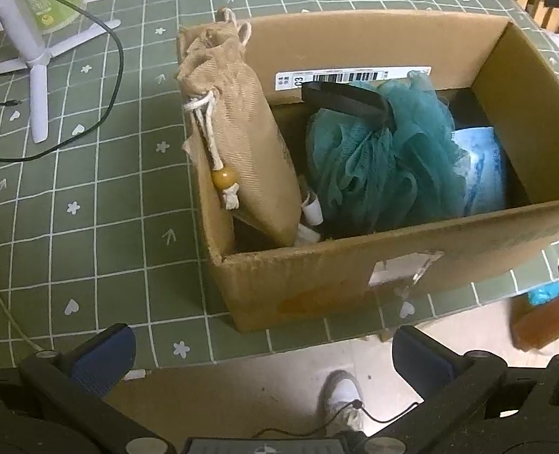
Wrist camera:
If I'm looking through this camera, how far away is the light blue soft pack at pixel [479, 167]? 30.1 centimeters
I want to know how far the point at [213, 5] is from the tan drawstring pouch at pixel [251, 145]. 37.8 centimeters
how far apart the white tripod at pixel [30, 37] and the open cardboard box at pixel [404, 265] 46.1 centimeters
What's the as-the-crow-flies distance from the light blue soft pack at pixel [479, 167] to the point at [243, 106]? 20.1 centimeters
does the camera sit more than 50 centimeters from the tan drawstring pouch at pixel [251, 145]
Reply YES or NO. NO
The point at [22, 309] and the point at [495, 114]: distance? 45.9 centimeters
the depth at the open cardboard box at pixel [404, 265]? 22.7 centimeters
